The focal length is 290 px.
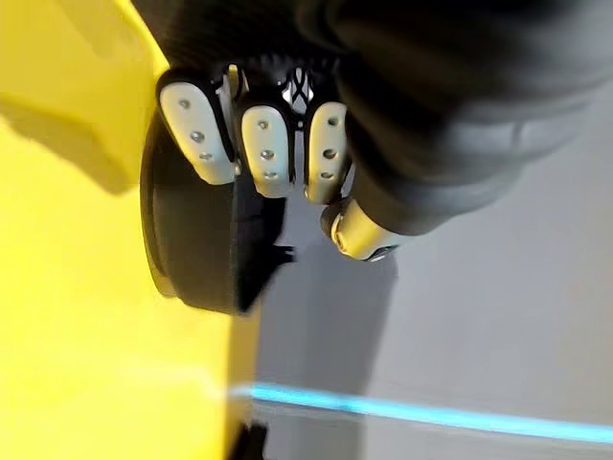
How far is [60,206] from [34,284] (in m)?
0.029

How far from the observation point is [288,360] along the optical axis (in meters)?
0.759

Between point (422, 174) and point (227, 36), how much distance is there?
5.8 centimetres

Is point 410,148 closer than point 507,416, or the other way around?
point 410,148

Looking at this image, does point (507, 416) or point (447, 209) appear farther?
point (507, 416)

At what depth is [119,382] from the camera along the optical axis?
14.5 cm

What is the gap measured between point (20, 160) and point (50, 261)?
36mm

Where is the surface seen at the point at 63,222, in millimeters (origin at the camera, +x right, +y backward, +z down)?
(-95, -110, -6)

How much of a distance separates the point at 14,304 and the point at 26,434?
0.159 ft

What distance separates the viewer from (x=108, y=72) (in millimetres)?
122

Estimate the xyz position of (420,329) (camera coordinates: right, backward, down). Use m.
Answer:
(0.281, -0.766, 0.239)

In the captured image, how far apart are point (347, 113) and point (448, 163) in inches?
1.24

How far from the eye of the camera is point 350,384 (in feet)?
2.530

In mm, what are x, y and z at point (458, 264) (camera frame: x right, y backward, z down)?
(374, -754, 66)

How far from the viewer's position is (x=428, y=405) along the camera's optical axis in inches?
30.83

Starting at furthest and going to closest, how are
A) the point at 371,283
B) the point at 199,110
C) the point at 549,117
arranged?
the point at 371,283
the point at 199,110
the point at 549,117

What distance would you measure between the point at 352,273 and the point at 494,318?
39.8cm

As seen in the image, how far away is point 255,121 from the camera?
8.8 centimetres

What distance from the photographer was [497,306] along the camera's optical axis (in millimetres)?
766

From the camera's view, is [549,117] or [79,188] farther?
[79,188]

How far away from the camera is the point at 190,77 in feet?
0.252

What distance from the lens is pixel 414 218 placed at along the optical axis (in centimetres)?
8.7

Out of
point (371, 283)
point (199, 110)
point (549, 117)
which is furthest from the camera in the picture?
point (371, 283)
